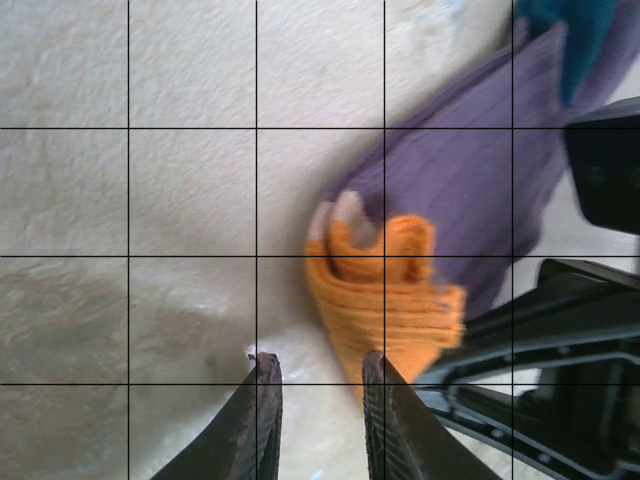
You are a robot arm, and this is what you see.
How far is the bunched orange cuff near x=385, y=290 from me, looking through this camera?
92 millimetres from the camera.
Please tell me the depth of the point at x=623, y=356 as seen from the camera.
111 millimetres or so.
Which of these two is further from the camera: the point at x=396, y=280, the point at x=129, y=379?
The point at x=396, y=280 is the more distant one.
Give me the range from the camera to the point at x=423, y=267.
The depth is 101 millimetres.
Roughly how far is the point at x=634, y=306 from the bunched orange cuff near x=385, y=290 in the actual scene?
Roughly 85 millimetres in a straight line.
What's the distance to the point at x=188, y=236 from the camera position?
About 83 millimetres from the camera.
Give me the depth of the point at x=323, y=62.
I'd estimate 99 millimetres.
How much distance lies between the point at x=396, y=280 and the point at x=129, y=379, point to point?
Just about 65 millimetres.
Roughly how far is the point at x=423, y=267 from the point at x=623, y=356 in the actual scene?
Roughly 67 millimetres in a straight line.
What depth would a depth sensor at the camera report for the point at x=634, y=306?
That's 117 millimetres.
